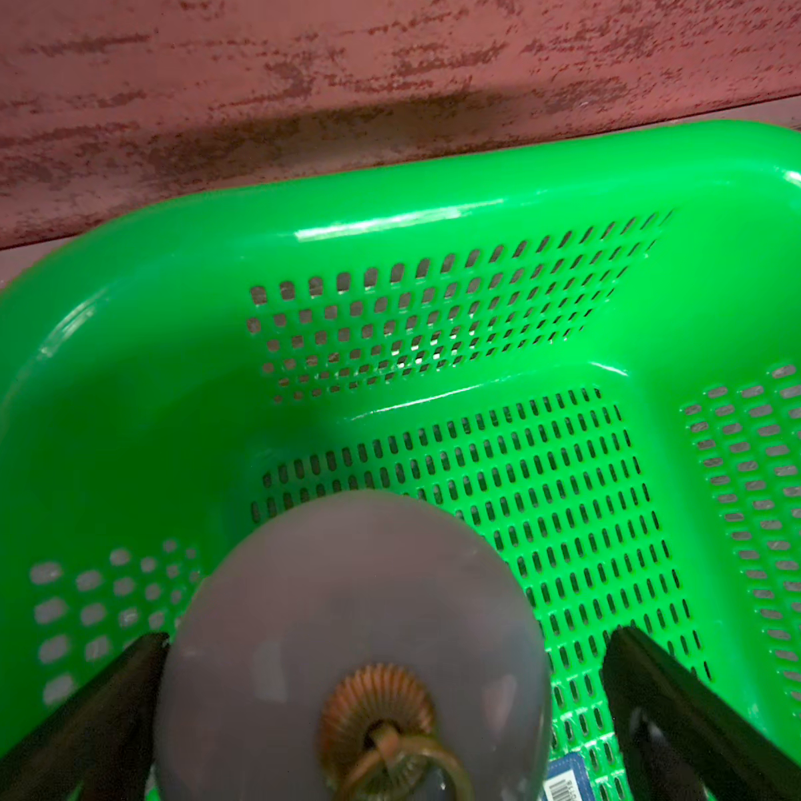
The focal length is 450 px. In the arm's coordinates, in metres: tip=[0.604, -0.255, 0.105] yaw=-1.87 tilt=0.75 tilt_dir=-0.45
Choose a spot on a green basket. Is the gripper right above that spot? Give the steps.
Green basket: pixel (659, 346)
Where the gripper would land: (389, 652)
Error right in the picture ≈ 0.124 m
Error up in the picture ≈ 0.093 m
Picture right, in the arm's axes = (cos(yaw), sin(yaw)) = (cos(-1.87), sin(-1.87)) = (-0.295, -0.956)
Picture up, in the arm's axes = (-sin(yaw), cos(yaw)) = (0.956, -0.295)
Move = error right · picture right + error up · picture up = 0.124 · (-0.295, -0.956) + 0.093 · (0.956, -0.295) = (0.052, -0.146) m
Target = tip + move = (0.604, -0.255) + (0.052, -0.146) = (0.656, -0.401) m
Distance to move = √(0.052² + (-0.146)²) = 0.155 m
Lined up (within 0.02 m)? 0.155 ≥ 0.02, so no
